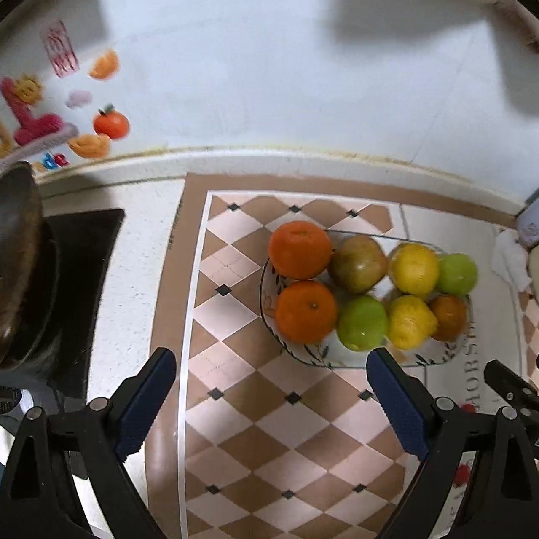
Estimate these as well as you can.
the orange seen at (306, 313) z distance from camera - 0.24 m.
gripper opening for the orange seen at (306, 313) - 0.06 m.
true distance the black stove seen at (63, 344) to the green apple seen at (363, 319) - 0.38 m.
